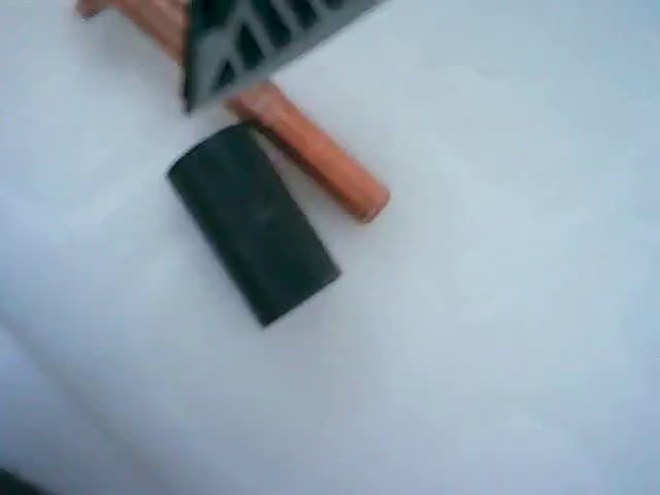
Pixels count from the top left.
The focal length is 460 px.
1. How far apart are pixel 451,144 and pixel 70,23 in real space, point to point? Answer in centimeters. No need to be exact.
approx 18 centimeters
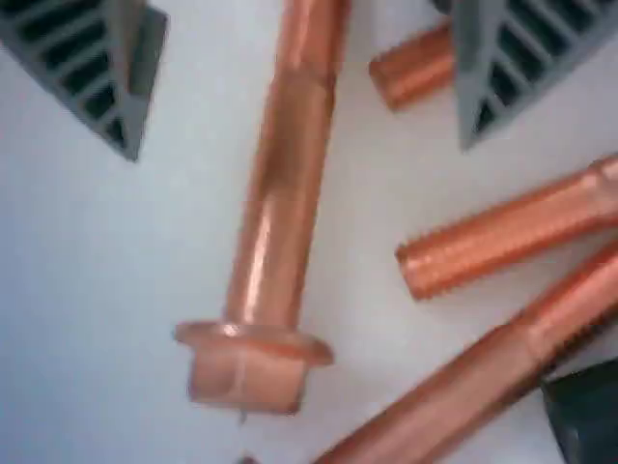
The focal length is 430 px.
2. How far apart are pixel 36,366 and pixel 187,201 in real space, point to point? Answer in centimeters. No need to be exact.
approx 9 centimeters
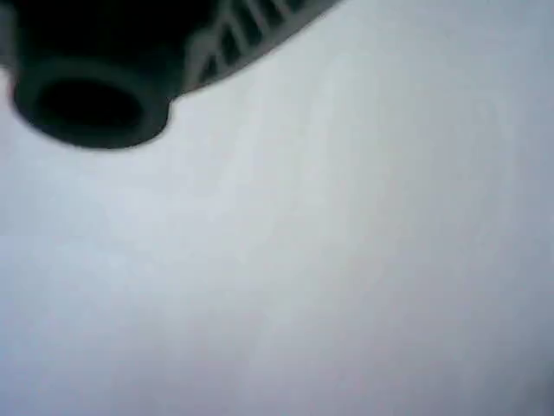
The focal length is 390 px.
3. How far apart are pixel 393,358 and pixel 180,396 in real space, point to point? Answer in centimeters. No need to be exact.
approx 14 centimeters
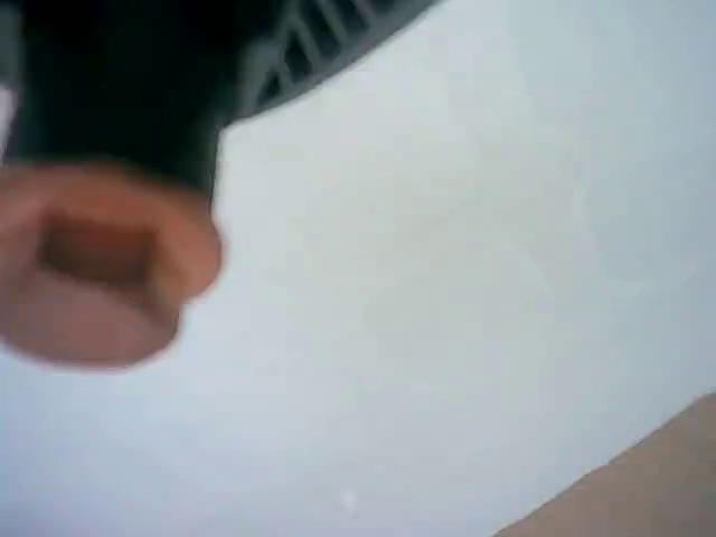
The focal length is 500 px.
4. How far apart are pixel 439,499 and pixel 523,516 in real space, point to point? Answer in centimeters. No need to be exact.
approx 3 centimeters
